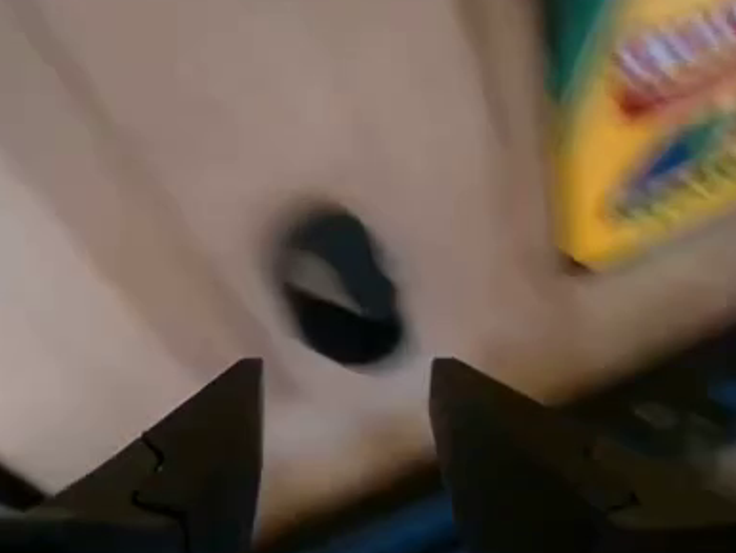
Is 0.2 m more than the distance from the fingertips to the crayon box at (698, 96)? Write 1 for yes and 0 for no.
Answer: 1
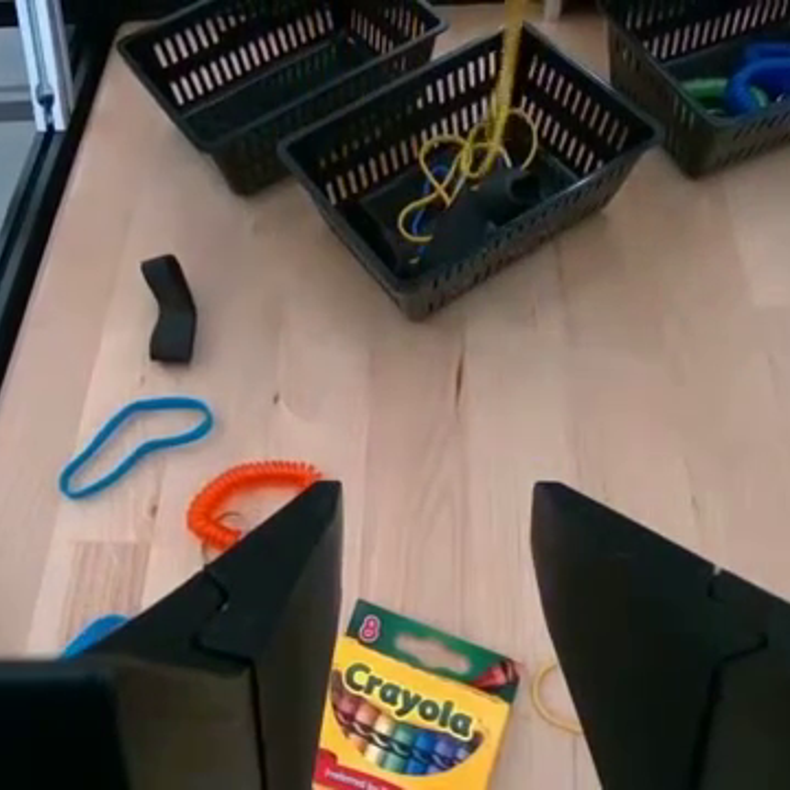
Is 0.4 m more than the distance from the fingertips to the crayon box at (413, 714)? Write 1 for yes and 0 for no.
Answer: 1
